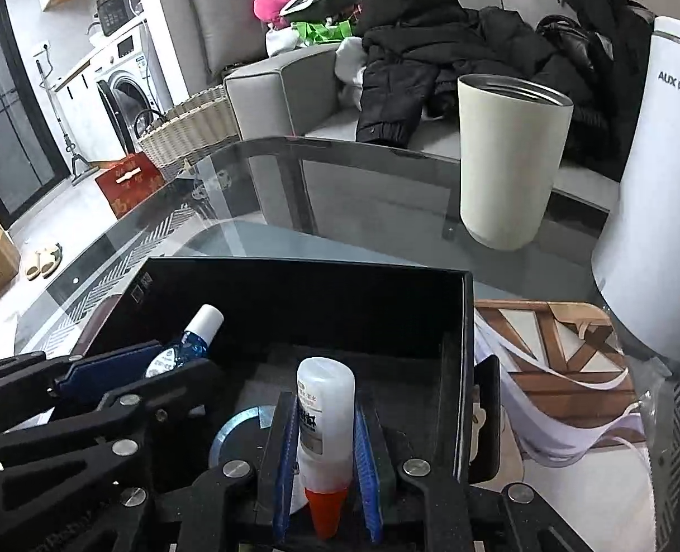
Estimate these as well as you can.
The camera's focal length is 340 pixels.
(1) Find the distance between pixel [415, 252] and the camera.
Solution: Its depth is about 27.0 centimeters.
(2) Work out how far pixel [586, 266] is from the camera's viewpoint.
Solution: The depth is 23.6 centimeters.
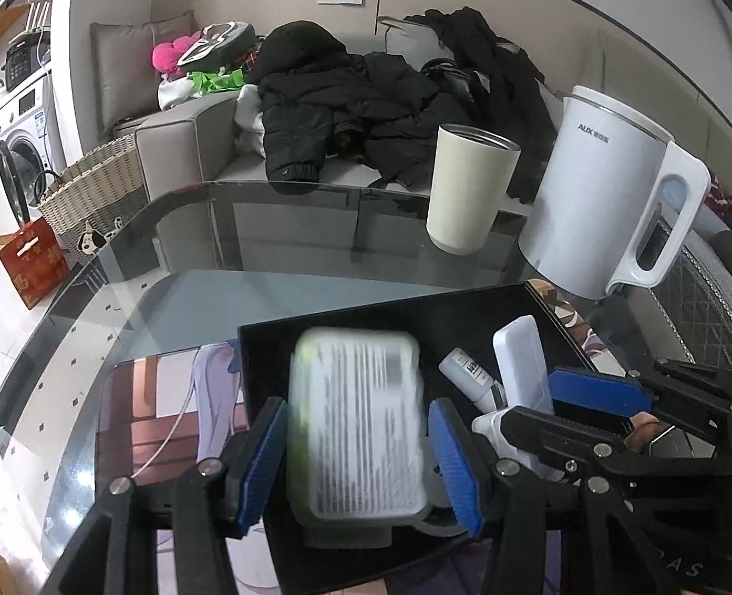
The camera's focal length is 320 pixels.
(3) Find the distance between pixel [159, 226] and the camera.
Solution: Its depth is about 36.9 centimeters.
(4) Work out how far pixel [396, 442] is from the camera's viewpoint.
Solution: The depth is 10.5 centimeters.
